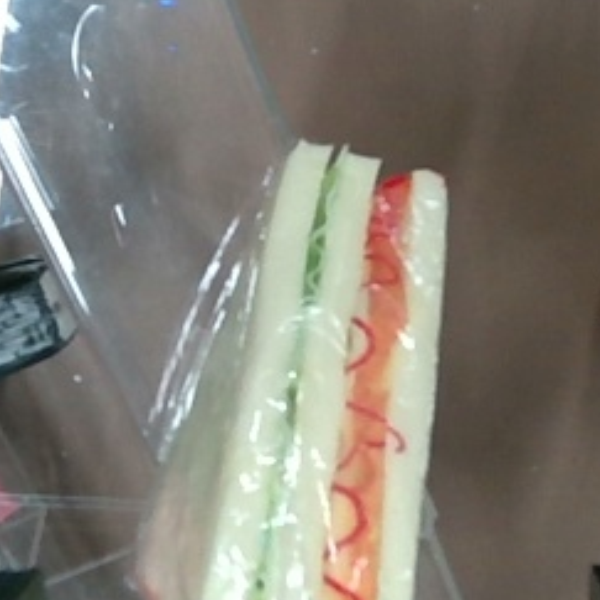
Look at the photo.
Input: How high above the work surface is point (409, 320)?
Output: Measured up from the work surface, point (409, 320) is at 0.193 m.
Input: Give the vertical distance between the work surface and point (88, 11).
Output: Relative to the work surface, the height of point (88, 11) is 0.147 m.
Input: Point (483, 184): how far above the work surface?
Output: Point (483, 184) is 0.000 m above the work surface.
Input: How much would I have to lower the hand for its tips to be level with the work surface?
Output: The tool tip's height over the work surface is 0.292 m.
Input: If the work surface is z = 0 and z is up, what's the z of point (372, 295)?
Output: Relative to the work surface, the height of point (372, 295) is 0.187 m.
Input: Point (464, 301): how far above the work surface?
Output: Measured up from the work surface, point (464, 301) is at 0.000 m.
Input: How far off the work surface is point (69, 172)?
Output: Relative to the work surface, the height of point (69, 172) is 0.147 m.
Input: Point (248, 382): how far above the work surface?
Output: Relative to the work surface, the height of point (248, 382) is 0.210 m.
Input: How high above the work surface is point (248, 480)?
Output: Measured up from the work surface, point (248, 480) is at 0.229 m.
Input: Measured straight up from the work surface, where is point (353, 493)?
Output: Point (353, 493) is 0.228 m above the work surface.
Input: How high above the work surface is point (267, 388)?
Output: Measured up from the work surface, point (267, 388) is at 0.212 m.
